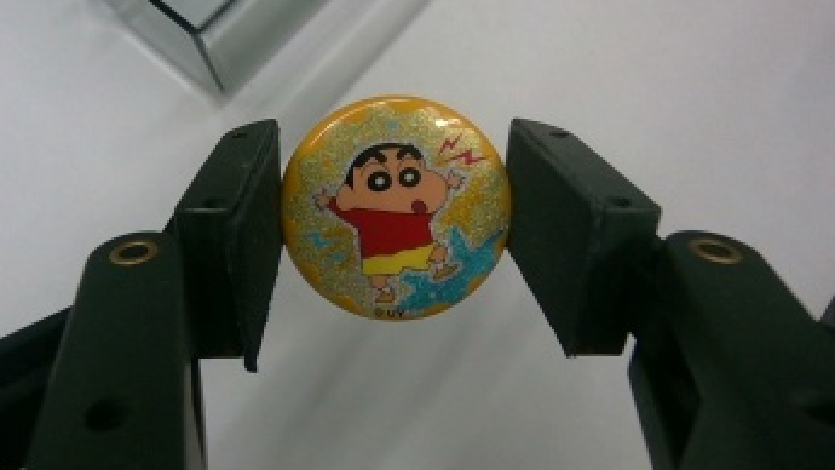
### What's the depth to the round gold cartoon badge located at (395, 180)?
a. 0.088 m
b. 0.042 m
a

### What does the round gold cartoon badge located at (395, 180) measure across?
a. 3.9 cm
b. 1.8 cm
a

